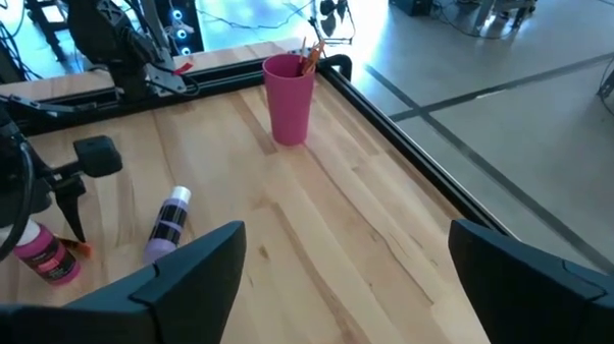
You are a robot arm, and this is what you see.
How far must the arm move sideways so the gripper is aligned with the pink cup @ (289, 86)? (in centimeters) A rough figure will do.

left 6

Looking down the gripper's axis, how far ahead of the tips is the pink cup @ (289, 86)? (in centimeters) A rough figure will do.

39

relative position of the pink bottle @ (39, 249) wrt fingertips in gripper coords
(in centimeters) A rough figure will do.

left 30, then down 13, then forward 19

